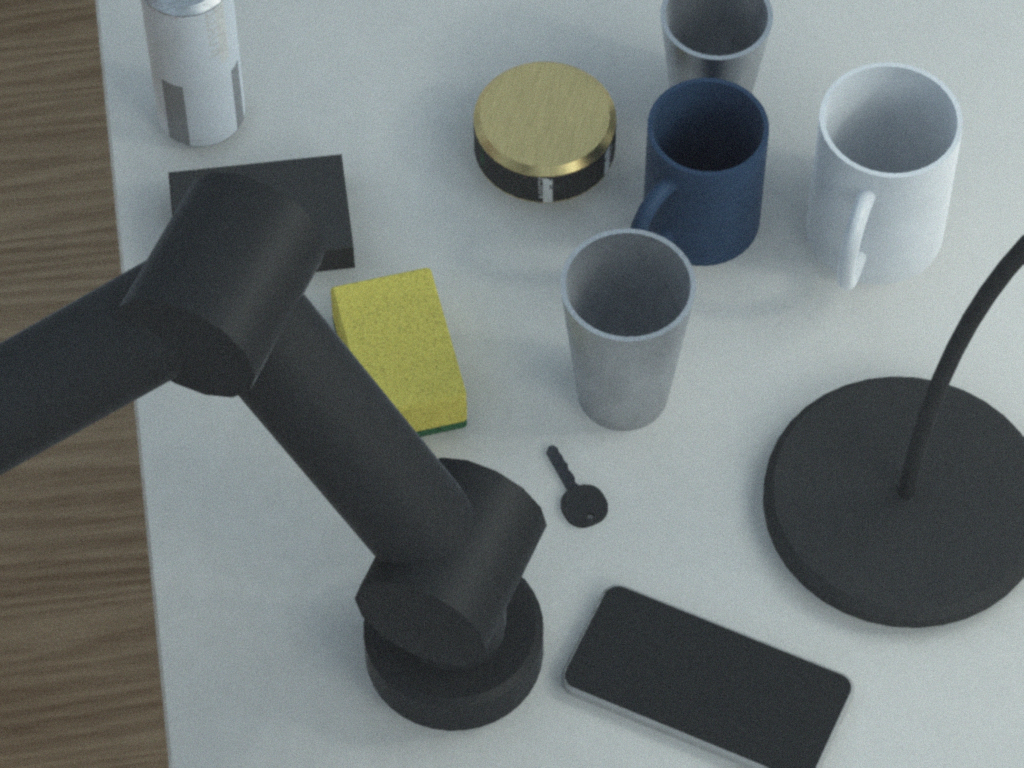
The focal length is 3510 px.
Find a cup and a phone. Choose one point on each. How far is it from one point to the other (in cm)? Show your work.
Cup: pixel (626, 303), depth ≈ 199.1 cm
Phone: pixel (706, 683), depth ≈ 191.0 cm
Difference in the image plane ≈ 21.3 cm
Depth difference = 199.1 − 191.0 = 8.1 cm
Total distance = √(difference in the image plane² + depth difference²) = √(21.3² + 8.1²) = 22.8 cm
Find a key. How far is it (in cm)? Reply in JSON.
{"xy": [578, 495], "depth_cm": 197.9}
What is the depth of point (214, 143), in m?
2.11
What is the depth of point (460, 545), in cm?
180.4
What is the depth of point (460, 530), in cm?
180.3
